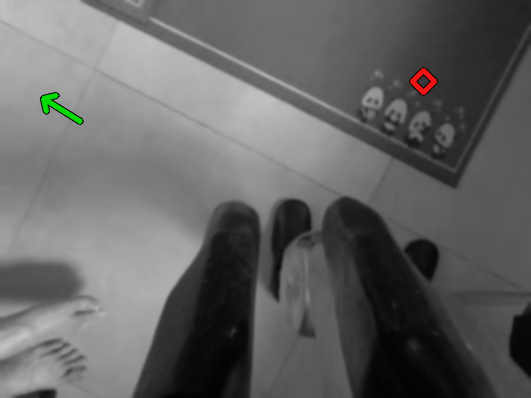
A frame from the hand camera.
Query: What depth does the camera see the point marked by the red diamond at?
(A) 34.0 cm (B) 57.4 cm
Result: B
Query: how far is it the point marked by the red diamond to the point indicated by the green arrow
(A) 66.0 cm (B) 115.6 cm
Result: A
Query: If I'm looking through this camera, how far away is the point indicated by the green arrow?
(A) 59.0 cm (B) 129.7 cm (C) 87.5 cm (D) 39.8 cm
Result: A
